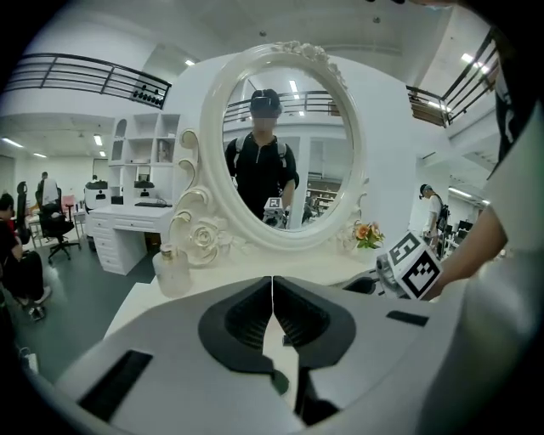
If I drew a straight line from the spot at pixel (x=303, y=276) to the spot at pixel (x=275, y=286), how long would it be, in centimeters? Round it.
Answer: 26
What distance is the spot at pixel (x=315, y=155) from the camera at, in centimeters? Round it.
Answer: 274
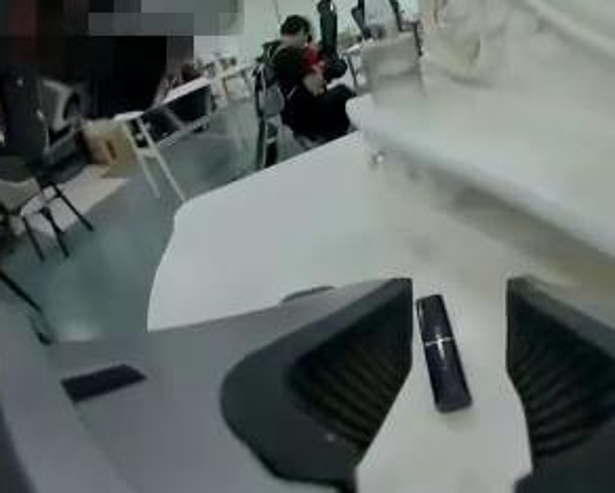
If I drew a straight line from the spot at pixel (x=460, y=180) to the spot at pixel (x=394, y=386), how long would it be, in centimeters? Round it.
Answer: 15
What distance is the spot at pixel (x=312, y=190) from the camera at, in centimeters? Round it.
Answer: 44
